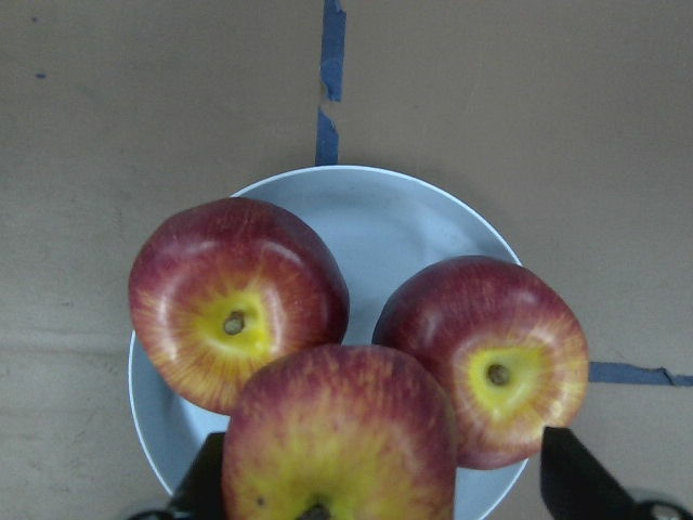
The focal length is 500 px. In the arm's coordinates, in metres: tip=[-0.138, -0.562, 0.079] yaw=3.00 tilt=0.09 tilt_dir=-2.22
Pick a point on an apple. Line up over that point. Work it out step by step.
Apple: at (236, 287)
Where the gripper would land: (367, 375)
Offset right in the picture ≈ -0.047 m
Offset up in the picture ≈ 0.050 m
Picture right, in the arm's axes = (cos(yaw), sin(yaw)) = (cos(3.00), sin(3.00)) = (-0.990, 0.141)
Picture up, in the arm's axes = (-sin(yaw), cos(yaw)) = (-0.141, -0.990)
Move = offset right * picture right + offset up * picture up = -0.047 * (-0.990, 0.141) + 0.050 * (-0.141, -0.990) = (0.039, -0.056) m
New position = tip + move = (-0.138, -0.562) + (0.039, -0.056) = (-0.099, -0.618) m
Distance to move = sqrt(0.039^2 + (-0.056)^2) = 0.068 m
Lined up to begin with (within 0.02 m)? 0.068 >= 0.02, so no
